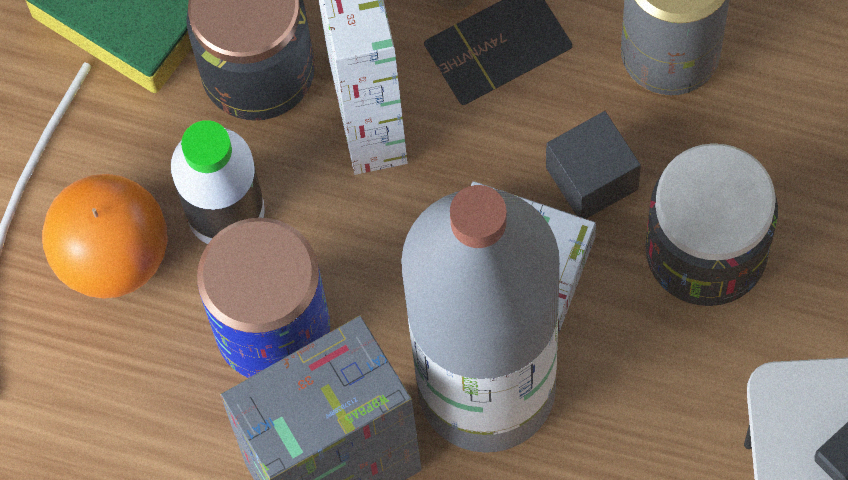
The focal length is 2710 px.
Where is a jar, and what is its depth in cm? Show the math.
Location: (711, 224)
Endpoints: (649, 209), (772, 239)
Apparent span = √((772 − 649)² + (239 − 209)²) = 127 px
True span ≈ 7.8 cm
Depth = focal length × true span ÷ apparent span = 2710 × 7.8 ÷ 127 = 166.4 cm
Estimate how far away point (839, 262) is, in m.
1.746
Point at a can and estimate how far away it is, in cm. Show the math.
Location: (261, 293)
Endpoints: (206, 312), (319, 273)
Apparent span = √((319 − 206)² + (312 − 273)²) = 120 px
True span ≈ 7.2 cm
Depth = focal length × true span ÷ apparent span = 2710 × 7.2 ÷ 120 = 162.6 cm
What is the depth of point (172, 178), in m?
1.784
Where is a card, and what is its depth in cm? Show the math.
Location: (496, 46)
Endpoints: (442, 73), (553, 15)
Apparent span = √((553 − 442)² + (73 − 15)²) = 125 px
True span ≈ 8.5 cm
Depth = focal length × true span ÷ apparent span = 2710 × 8.5 ÷ 125 = 184.3 cm
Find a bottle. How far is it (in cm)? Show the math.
Location: (483, 317)
Endpoints: (408, 319), (557, 319)
Apparent span = 557 − 408 = 149 px
True span ≈ 8.5 cm
Depth = focal length × true span ÷ apparent span = 2710 × 8.5 ÷ 149 = 154.6 cm
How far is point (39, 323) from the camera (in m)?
1.752
